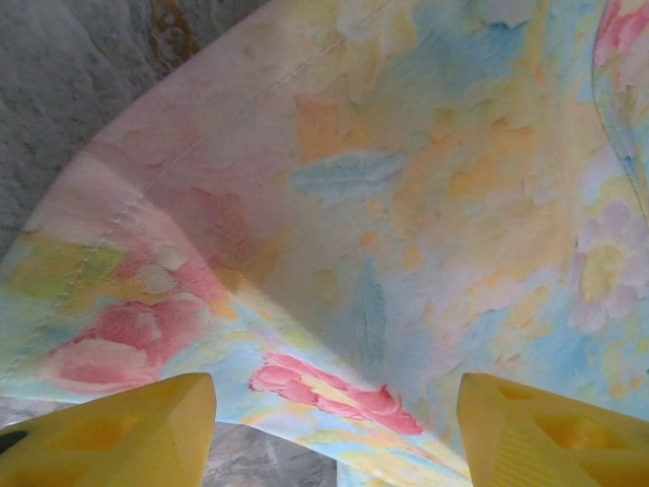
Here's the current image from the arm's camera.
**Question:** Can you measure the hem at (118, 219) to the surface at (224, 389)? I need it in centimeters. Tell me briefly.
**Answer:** The 3D distance between the hem at (118, 219) and the surface at (224, 389) comes to 6.3 centimeters.

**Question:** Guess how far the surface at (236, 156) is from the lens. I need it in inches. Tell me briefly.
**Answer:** The camera sees the surface at (236, 156) at a depth of 3.5 inches.

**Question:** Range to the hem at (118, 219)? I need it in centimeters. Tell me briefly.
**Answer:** The distance between the lens and the hem at (118, 219) is 8.5 centimeters.

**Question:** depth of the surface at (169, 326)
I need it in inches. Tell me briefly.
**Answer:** From the lens, the surface at (169, 326) is about 4.0 inches away.

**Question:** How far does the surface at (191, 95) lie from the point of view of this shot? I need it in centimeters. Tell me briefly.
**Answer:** Relative to the camera, the surface at (191, 95) sits at a depth of 8.2 centimeters.

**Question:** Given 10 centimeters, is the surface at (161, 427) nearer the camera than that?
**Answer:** yep

